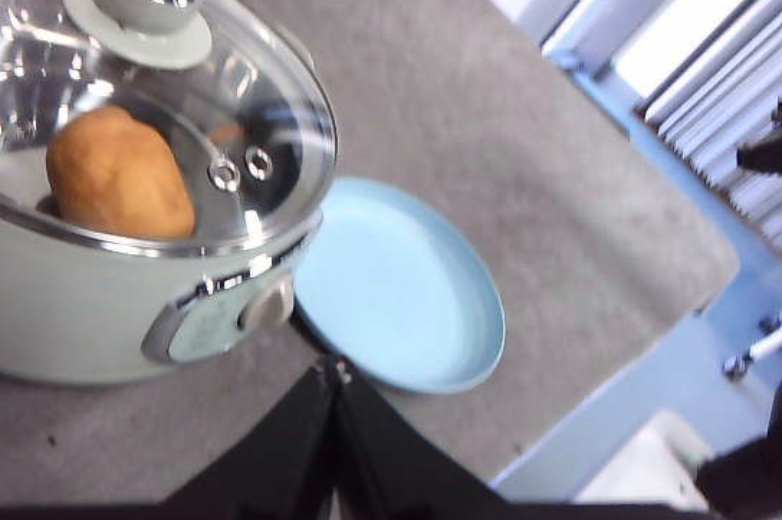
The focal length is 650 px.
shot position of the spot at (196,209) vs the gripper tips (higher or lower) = higher
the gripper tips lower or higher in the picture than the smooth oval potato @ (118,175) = lower
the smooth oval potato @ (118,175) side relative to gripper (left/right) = left
